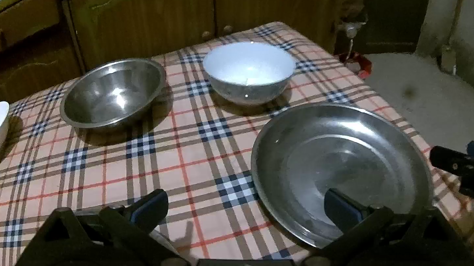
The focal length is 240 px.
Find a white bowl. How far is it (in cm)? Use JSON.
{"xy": [250, 74], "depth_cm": 38.3}
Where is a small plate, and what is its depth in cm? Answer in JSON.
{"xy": [314, 147], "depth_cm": 29.6}
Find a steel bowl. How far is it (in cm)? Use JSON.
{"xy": [113, 94], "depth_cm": 36.0}
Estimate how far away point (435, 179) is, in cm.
25.0
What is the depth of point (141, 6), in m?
0.503
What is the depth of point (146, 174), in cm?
26.8
